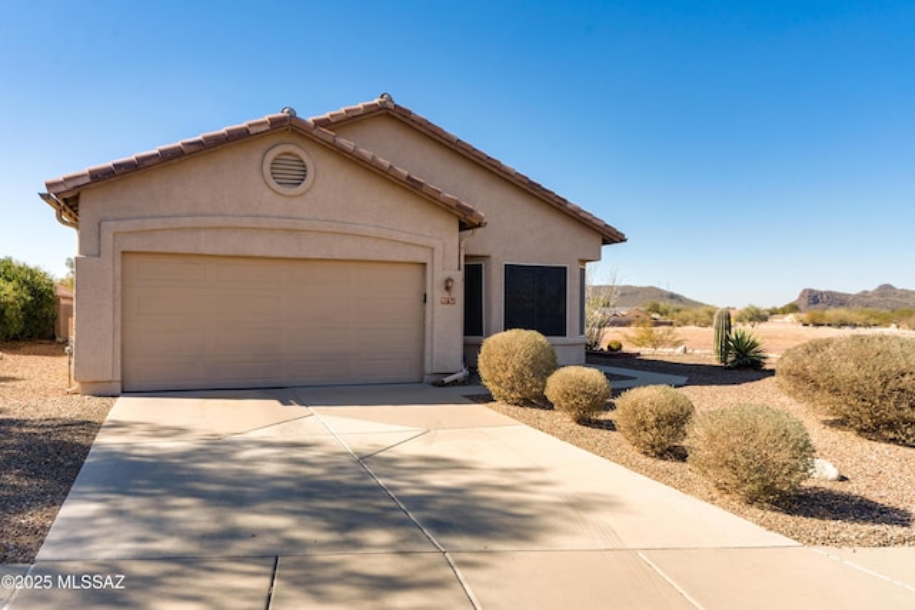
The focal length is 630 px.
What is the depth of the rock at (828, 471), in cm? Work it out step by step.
Edges: (810, 475), (842, 475)
Physical size ≈ 34.0 cm
Size in the image = 842 − 810 = 32 px
Distance from the camera = focal length × physical size / size in the image = 630 × 34.0 / 32 = 669.4 cm
